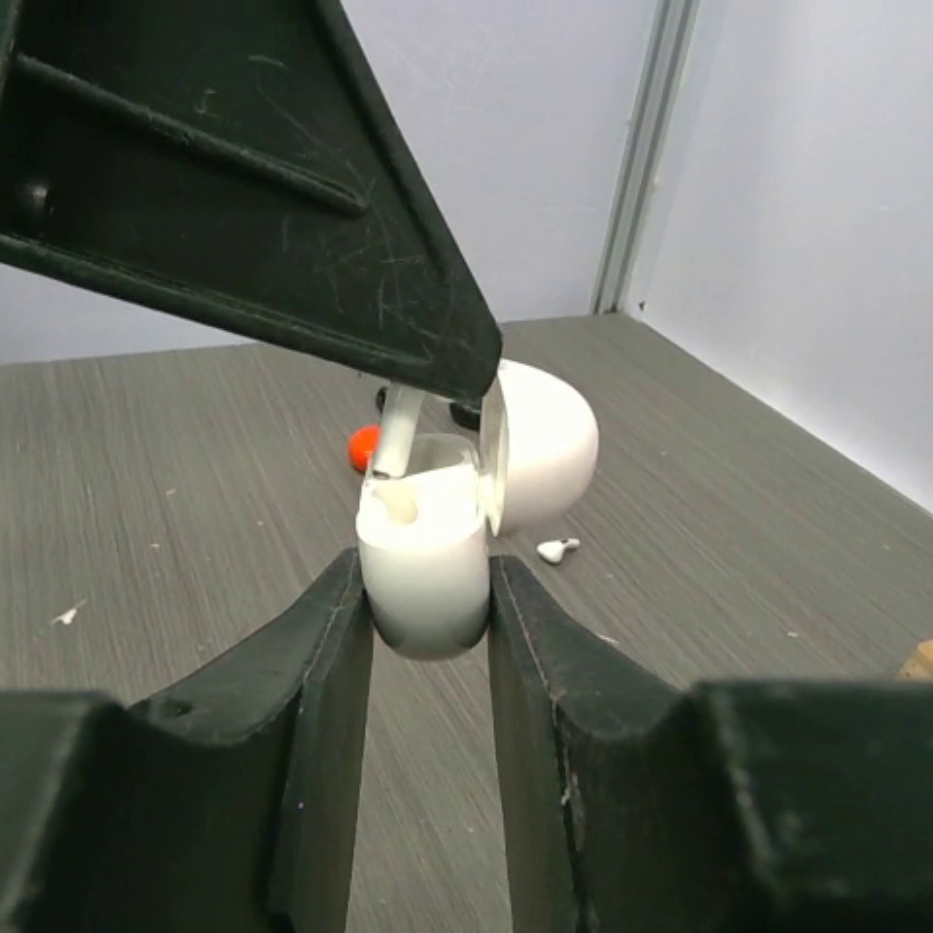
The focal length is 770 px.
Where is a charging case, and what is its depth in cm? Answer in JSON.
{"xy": [426, 523], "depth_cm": 11.6}
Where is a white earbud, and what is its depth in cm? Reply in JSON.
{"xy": [552, 552], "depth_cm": 48.3}
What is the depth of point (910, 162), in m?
0.588
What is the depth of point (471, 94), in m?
0.724
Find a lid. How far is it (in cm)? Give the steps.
Pixel: (539, 426)
Edges: (480, 447), (596, 450)
Size in pixels = √((596 − 480)² + (450 − 447)²) = 116 px
Physical size ≈ 1.9 cm
Depth = focal length × physical size ÷ size in pixels = 770 × 1.9 ÷ 116 = 12.6 cm
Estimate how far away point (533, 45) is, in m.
0.723
